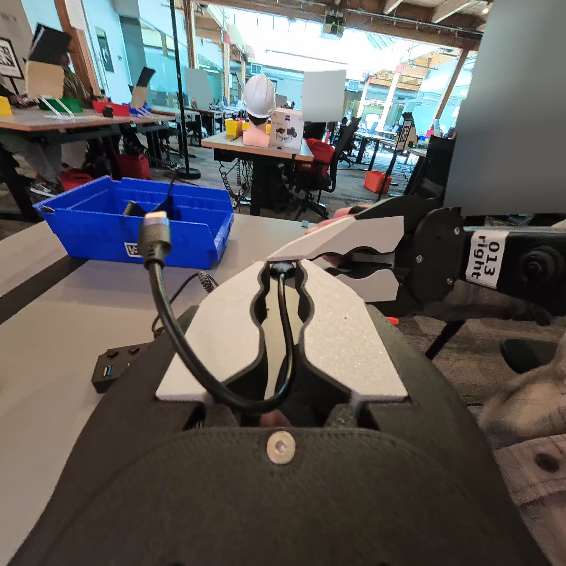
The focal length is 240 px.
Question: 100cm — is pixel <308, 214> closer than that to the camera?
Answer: no

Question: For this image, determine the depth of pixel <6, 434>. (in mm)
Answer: 226mm

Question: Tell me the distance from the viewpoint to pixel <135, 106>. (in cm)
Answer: 287.9cm

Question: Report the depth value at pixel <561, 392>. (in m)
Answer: 0.215m

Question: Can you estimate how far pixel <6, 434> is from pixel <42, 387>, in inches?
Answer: 1.9in

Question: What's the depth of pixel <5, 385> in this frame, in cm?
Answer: 26.0cm

